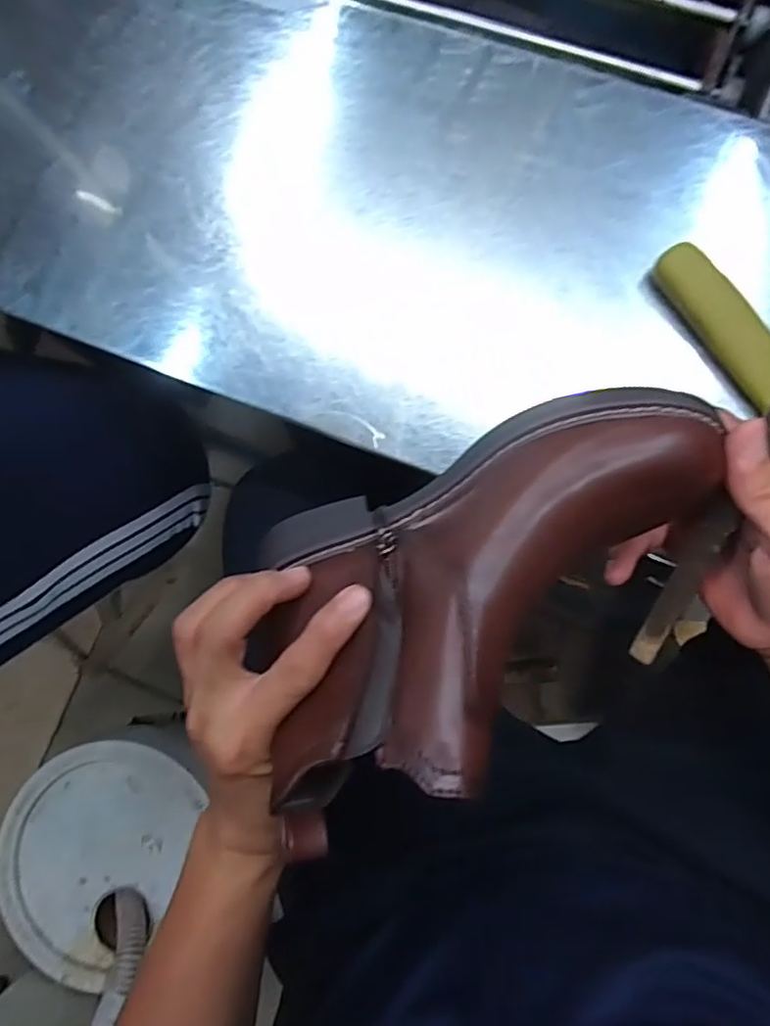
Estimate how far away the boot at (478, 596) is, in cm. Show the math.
Opposite edges: (246, 664), (724, 448)
Physical size: about 24.9 cm
Apparent size = sqrt((724 - 246)^2 + (664 - 448)^2) = 525 px
Focal length: about 630 px
Distance from the camera = focal length * physical size / apparent size = 630 * 24.9 / 525 = 29.9 cm
